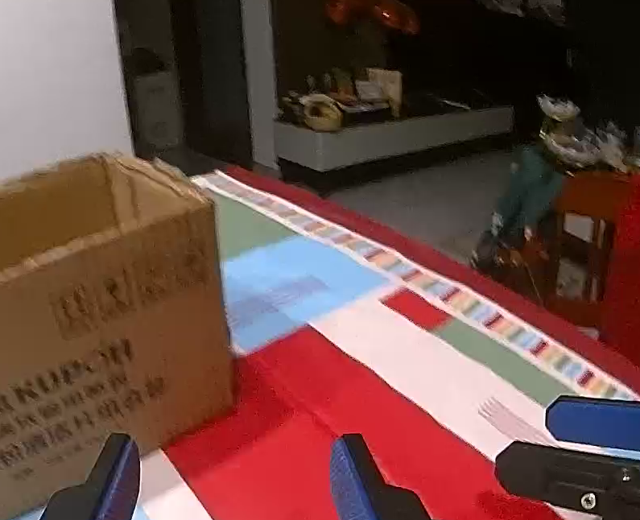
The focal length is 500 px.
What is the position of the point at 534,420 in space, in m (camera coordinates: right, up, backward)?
(0.153, -0.105, -0.309)

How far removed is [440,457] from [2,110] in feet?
4.34

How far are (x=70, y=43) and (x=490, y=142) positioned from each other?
9.944 feet

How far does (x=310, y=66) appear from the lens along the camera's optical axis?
8.500 feet

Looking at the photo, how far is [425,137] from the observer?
9.392 ft

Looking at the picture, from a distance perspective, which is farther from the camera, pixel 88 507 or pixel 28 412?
pixel 28 412

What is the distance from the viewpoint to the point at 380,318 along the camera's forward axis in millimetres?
412

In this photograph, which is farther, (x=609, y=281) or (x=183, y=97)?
(x=183, y=97)

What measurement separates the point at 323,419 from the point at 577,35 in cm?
476.9

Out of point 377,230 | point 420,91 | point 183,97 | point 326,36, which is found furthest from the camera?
point 183,97

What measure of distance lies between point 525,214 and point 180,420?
504 millimetres

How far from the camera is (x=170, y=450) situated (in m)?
0.28

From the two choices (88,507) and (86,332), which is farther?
(86,332)

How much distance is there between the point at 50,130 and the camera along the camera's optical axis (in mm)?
1200

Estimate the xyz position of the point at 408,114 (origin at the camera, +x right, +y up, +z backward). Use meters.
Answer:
(0.527, 0.839, -2.754)

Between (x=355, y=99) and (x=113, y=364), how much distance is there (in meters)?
2.55

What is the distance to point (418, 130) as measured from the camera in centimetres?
279.0

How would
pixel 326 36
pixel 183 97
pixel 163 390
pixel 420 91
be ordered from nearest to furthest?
pixel 163 390, pixel 326 36, pixel 420 91, pixel 183 97

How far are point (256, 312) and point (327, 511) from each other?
202mm

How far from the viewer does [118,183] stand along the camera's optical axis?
0.33 meters

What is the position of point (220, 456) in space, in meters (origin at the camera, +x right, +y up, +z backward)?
(-0.058, -0.119, -0.278)

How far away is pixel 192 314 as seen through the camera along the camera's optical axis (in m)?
0.25

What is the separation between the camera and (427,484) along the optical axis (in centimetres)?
26.4
